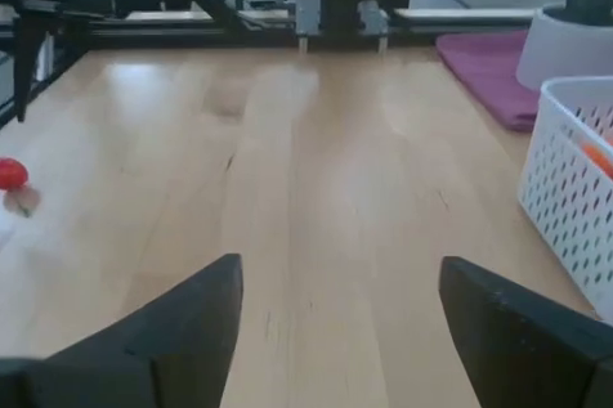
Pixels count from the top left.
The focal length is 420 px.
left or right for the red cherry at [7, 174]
left
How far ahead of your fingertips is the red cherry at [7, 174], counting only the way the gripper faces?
20.3 cm
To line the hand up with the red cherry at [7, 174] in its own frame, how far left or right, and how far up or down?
23.4 cm to the left and 2.8 cm down
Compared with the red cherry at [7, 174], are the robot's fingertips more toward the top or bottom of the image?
bottom
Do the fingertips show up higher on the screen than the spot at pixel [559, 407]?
yes
